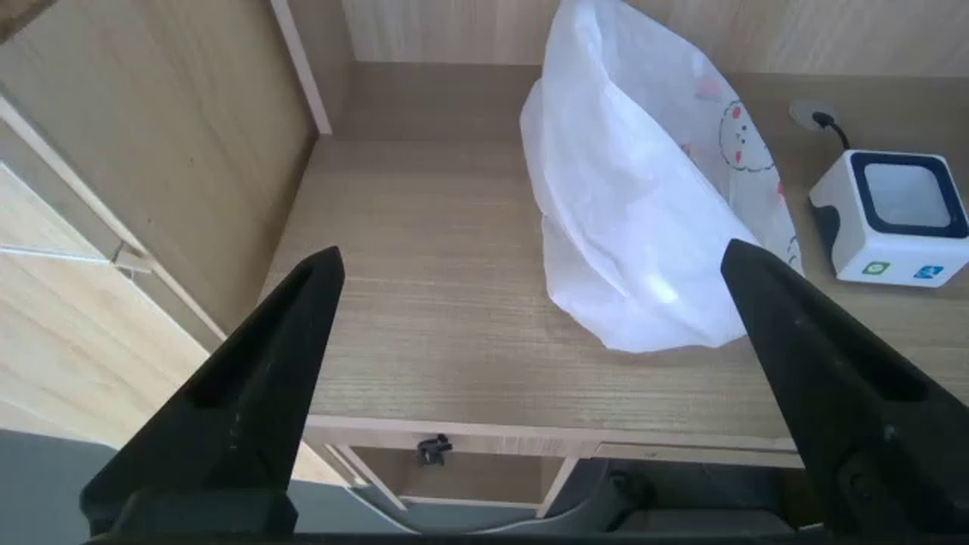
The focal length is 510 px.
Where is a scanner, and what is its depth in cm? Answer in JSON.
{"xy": [894, 212], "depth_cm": 42.5}
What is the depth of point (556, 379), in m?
0.40
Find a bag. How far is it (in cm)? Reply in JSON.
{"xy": [636, 197], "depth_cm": 36.8}
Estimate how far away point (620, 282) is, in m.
0.38
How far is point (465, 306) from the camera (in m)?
0.44
